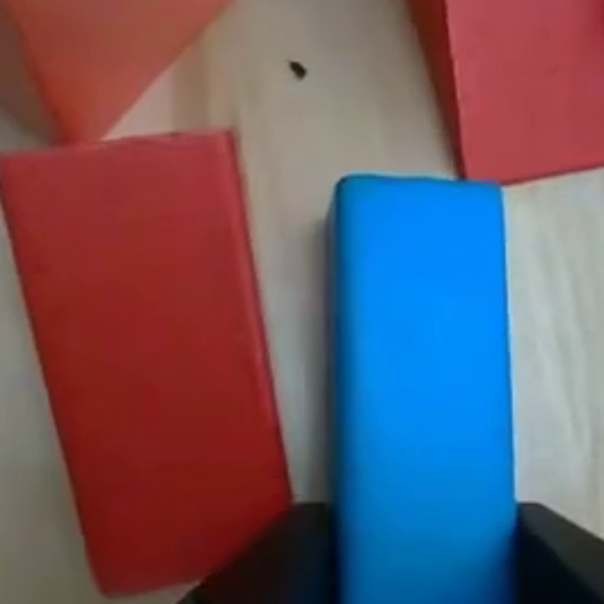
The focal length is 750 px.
Teleop here, how wide is the red block at (124, 207) so I can set the jaws in inches? Use a full sentence. -> The span of the red block at (124, 207) from edge to edge is 1.0 in.
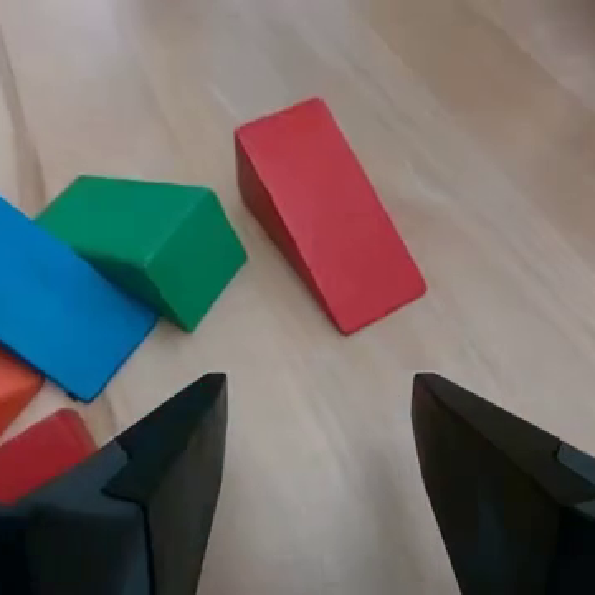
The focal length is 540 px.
Teleop here, how wide is the red bar at (308, 192) so I can set the jaws in inches? Use a full sentence. -> The span of the red bar at (308, 192) from edge to edge is 1.2 in.
